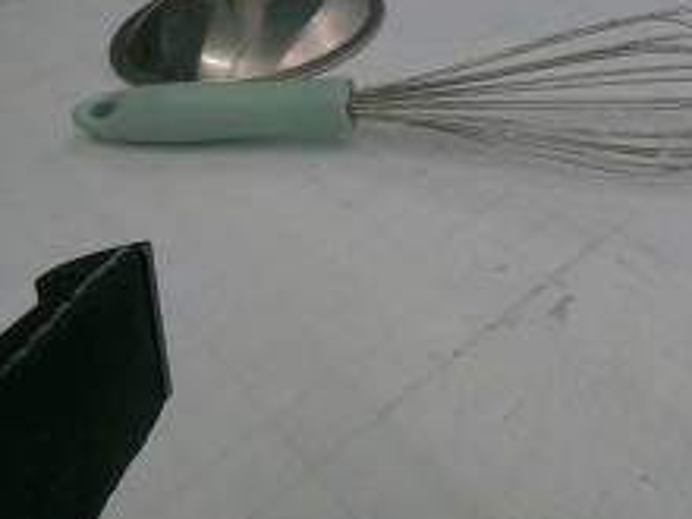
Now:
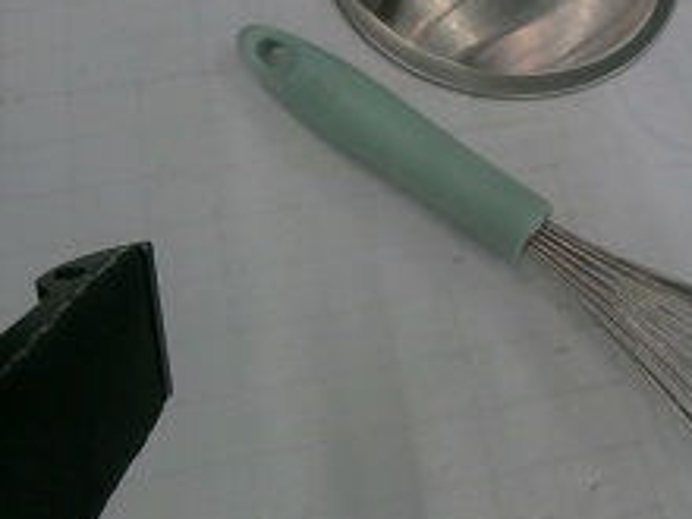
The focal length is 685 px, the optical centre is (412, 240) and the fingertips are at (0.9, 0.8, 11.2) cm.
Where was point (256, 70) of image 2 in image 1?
[96, 133]
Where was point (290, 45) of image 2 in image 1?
[116, 96]
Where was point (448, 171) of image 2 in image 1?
[269, 101]
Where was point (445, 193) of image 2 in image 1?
[274, 116]
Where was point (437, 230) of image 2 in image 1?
[287, 158]
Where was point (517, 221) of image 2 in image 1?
[332, 100]
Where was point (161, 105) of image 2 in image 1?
[26, 187]
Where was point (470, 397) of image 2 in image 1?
[370, 223]
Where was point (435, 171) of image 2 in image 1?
[260, 107]
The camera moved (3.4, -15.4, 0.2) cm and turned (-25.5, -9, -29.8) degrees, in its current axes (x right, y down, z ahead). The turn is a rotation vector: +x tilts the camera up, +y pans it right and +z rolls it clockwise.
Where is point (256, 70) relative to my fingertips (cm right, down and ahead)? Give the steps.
In image 1: (96, 133)
Lens distortion: small
Without the rotation = (96, 133) rotated by (25.5, 9, 29.8) degrees = (354, -354)
Shift in y = -354 - 70 = -424 px
Pixels from centre = -354 - 240 = -594 px
Depth = (focal length * move down - pixels from centre * move ahead) / shift = (685 * (-15.4) - (-594) * 0.2) / (-424) = (-10549 - (-118.8)) / (-424) = -10430.2 / (-424) = 24.6 cm
Right of the camera = (x - centre x) * depth / focal length = (256 - 412) * 24.6 / 685 = -5.6 cm
Down from the camera = (y - centre y) * depth / focal length = (70 - 240) * 24.6 / 685 = -6.1 cm
Offset = (right, down, depth) - fingertips = (-5.6, -6.1, 24.6) - (0.9, 0.8, 11.2) = (-6.5, -6.9, 13.4) cm
If I closed now, would that point be between the fingertips? no
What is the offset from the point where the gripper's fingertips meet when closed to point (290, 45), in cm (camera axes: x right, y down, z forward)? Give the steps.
In image 1: (116, 96)
Lens distortion: small
Without the rotation = (116, 96) rotated by (25.5, 9, 29.8) degrees = (394, -395)
Shift in y = -395 - 45 = -440 px
Pixels from centre = -395 - 240 = -635 px
Depth = (focal length * move down - pixels from centre * move ahead) / shift = (685 * (-15.4) - (-635) * 0.2) / (-440) = (-10549 - (-127)) / (-440) = -10422 / (-440) = 23.7 cm
Right of the camera = (x - centre x) * depth / focal length = (290 - 412) * 23.7 / 685 = -4.2 cm
Down from the camera = (y - centre y) * depth / focal length = (45 - 240) * 23.7 / 685 = -6.7 cm
Offset = (right, down, depth) - fingertips = (-4.2, -6.7, 23.7) - (0.9, 0.8, 11.2) = (-5.1, -7.5, 12.5) cm
If I closed now, would that point be between the fingertips? no
